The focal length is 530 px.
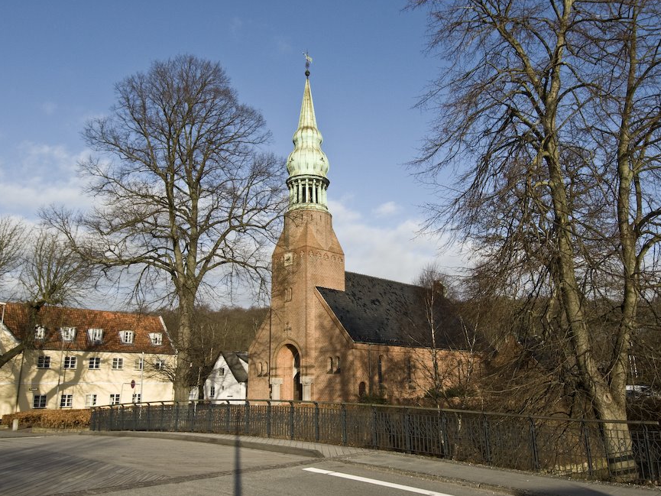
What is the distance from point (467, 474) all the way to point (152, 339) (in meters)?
42.0

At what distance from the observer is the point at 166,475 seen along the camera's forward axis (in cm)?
887

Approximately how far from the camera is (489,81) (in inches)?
432

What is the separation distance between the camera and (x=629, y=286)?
1026cm

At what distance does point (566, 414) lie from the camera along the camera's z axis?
34.8ft

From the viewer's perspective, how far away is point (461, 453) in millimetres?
10328

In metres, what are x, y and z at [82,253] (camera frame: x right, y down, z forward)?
(-8.85, 0.19, 18.80)

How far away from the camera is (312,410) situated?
13.6 m

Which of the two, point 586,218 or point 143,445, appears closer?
point 586,218

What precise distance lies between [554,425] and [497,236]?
3685 millimetres

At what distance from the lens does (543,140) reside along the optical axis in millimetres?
10906

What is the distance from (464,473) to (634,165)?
7.33 metres

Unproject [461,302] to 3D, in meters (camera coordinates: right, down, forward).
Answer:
(3.06, 1.27, 12.33)

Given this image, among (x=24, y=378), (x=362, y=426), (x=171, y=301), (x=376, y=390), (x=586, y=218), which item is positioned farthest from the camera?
(x=24, y=378)

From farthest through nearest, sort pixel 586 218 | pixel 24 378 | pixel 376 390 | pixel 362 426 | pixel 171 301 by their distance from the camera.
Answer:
1. pixel 24 378
2. pixel 376 390
3. pixel 171 301
4. pixel 362 426
5. pixel 586 218

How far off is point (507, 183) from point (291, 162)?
82.4 feet

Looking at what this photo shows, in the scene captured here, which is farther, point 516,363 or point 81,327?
point 81,327

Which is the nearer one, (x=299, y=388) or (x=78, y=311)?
(x=299, y=388)

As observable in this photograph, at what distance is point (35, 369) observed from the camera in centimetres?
3844

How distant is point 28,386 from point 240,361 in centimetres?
1770

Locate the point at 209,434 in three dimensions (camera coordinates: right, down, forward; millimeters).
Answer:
(-3633, 5612, 15877)

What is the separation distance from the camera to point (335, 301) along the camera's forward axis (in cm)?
3256

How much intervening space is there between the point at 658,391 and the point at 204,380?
152 feet
